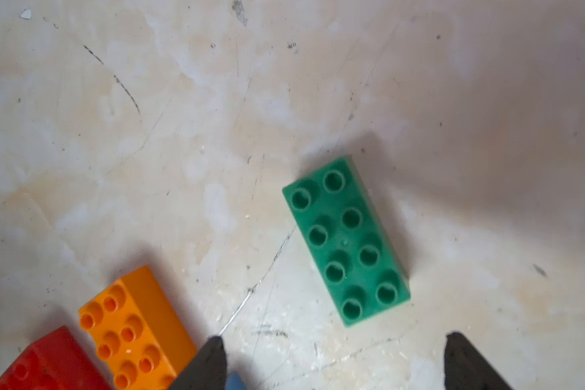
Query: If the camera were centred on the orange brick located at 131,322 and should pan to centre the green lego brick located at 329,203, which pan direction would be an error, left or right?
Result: left
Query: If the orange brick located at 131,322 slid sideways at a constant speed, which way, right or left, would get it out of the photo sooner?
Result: left
